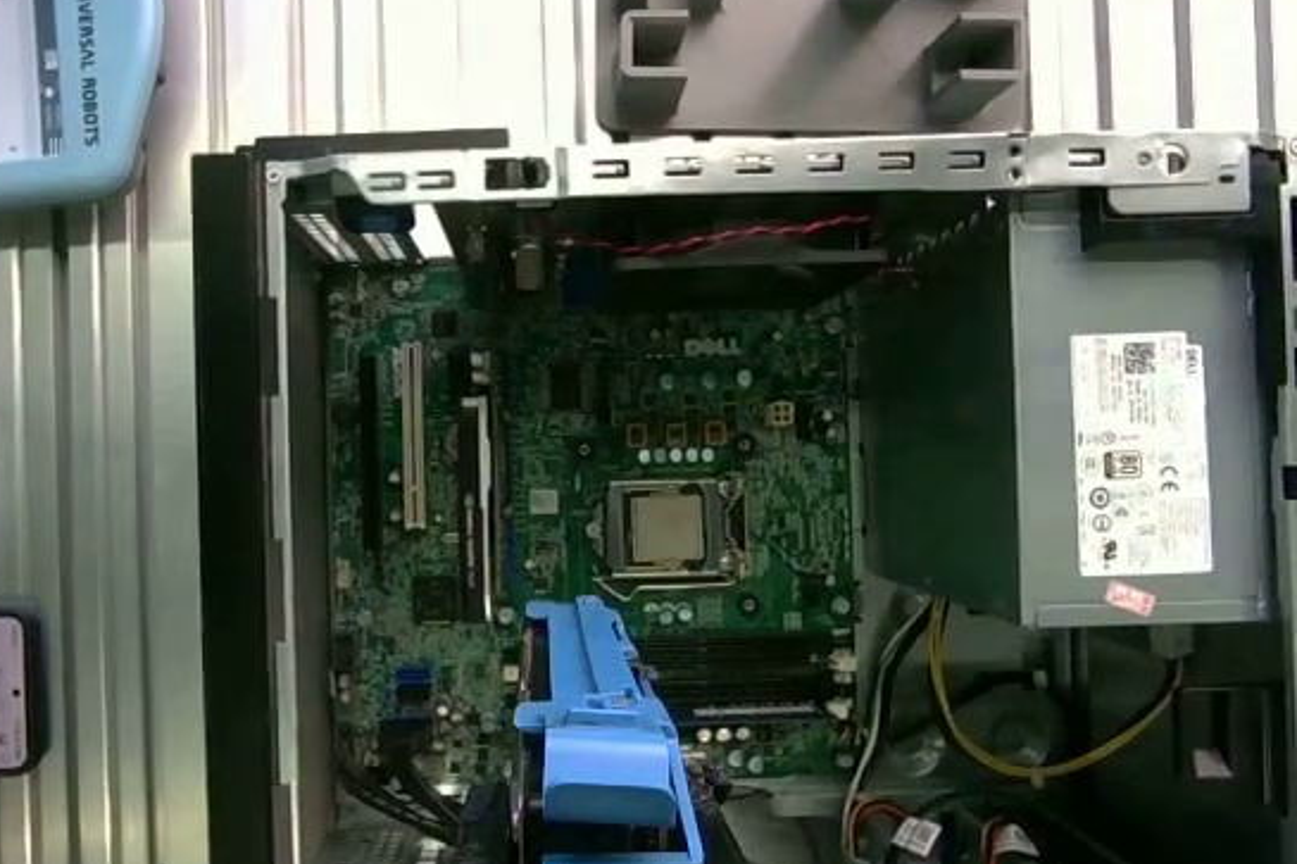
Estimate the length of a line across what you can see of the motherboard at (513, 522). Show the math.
Real size ≈ 24.3 cm
Opposite edges: (331, 526), (850, 517)
Size in pixels = √((850 - 331)² + (526 - 517)²) = 519 px
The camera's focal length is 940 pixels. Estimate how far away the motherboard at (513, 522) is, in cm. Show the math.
Depth = focal length · real size / size in pixels = 940 · 24.3 / 519 = 44.0 cm
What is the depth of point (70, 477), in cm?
45.9
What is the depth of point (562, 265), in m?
0.43
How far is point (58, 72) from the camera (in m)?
0.42
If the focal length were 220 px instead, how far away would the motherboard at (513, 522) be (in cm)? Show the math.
Depth = focal length · real size / size in pixels = 220 · 24.3 / 519 = 10.3 cm
